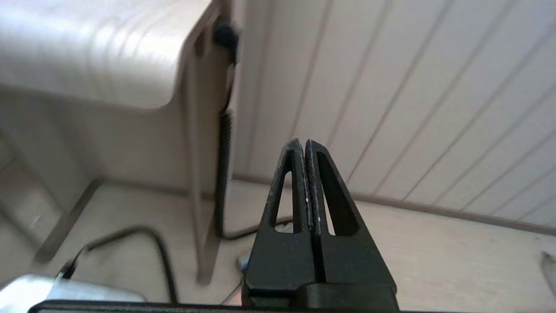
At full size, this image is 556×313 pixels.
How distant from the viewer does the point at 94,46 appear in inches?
9.84

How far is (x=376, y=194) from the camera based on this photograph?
3.554 ft

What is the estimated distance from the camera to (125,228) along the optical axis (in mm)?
952

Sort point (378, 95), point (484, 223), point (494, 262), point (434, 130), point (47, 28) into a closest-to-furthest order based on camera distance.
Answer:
point (47, 28) < point (378, 95) < point (434, 130) < point (494, 262) < point (484, 223)

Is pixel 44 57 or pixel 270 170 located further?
pixel 270 170

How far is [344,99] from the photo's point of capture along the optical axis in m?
0.76

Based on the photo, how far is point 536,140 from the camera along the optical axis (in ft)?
2.75

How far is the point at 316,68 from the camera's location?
69.6cm

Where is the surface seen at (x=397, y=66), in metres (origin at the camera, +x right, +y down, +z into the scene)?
(0.285, -0.218, 0.677)

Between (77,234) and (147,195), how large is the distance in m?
0.24

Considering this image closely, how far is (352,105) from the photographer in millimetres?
772

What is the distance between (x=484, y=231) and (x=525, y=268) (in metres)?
0.17

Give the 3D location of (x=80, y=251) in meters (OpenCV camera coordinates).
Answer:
(-0.637, 0.306, 0.882)

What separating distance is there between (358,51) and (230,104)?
1.189 ft

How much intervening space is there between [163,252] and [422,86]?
92.3 cm

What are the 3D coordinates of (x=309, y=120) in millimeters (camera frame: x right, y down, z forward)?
(87, -105, 821)

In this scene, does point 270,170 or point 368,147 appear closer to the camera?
point 368,147

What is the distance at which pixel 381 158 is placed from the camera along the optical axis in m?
0.93

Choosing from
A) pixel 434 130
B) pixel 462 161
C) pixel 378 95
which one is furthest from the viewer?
pixel 462 161

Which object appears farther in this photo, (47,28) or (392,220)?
(392,220)

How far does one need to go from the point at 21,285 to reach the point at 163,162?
0.46 meters

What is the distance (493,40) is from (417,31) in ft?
0.58

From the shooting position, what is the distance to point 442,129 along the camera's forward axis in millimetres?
824
